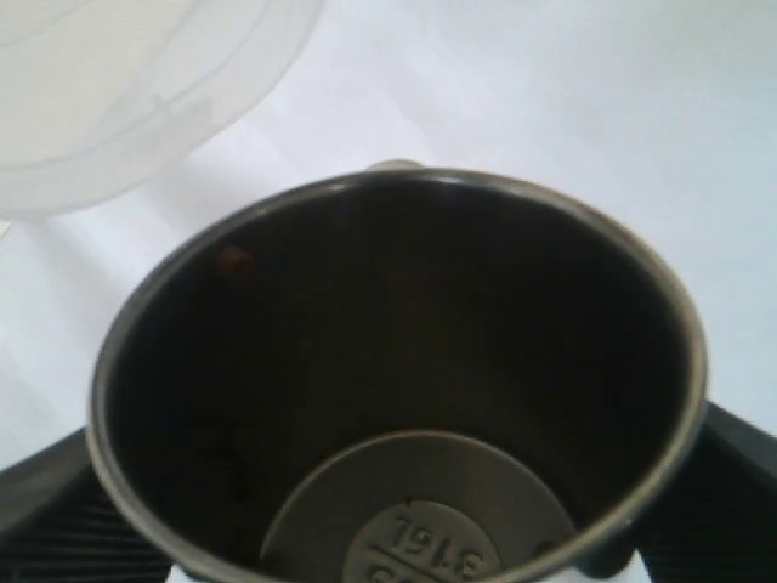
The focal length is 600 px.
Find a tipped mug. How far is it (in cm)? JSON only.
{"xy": [401, 364], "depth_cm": 13.2}
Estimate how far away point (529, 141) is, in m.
0.348
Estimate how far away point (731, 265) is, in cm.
32.3
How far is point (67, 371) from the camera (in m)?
0.436
